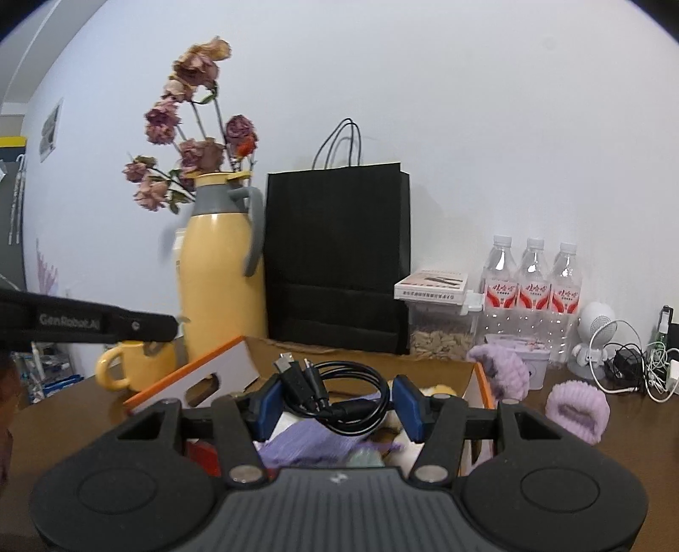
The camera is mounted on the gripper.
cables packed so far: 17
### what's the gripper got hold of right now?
it's holding a coiled black cable between its blue fingertips.

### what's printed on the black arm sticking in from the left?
the text GenRobot.Ai

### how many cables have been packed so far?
17 cables

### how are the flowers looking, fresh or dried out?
they look dried out and faded.

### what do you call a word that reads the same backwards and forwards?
a palindrome

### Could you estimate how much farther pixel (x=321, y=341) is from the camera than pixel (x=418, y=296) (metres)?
0.122 m.

